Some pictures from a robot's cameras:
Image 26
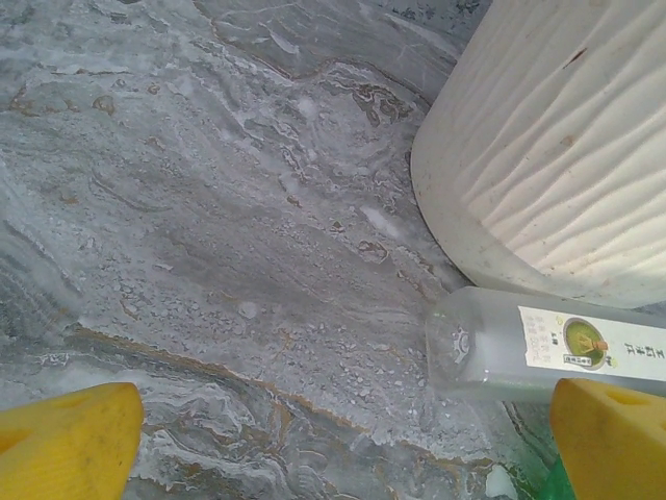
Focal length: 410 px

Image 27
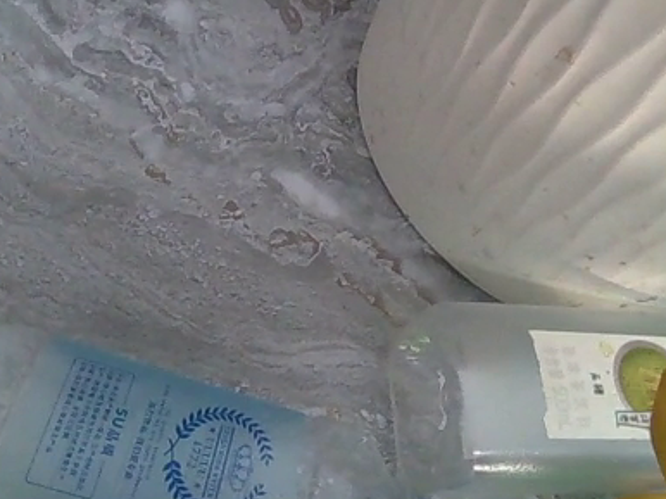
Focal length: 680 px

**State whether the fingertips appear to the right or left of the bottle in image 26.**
Left.

